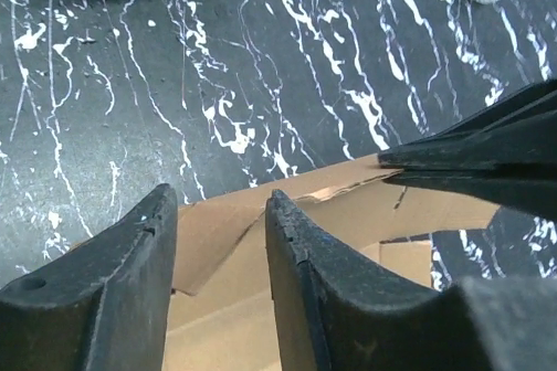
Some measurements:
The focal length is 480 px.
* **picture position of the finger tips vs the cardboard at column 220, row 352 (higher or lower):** higher
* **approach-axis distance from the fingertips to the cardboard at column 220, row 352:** 0.5 cm
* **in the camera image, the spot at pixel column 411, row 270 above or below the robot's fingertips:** below
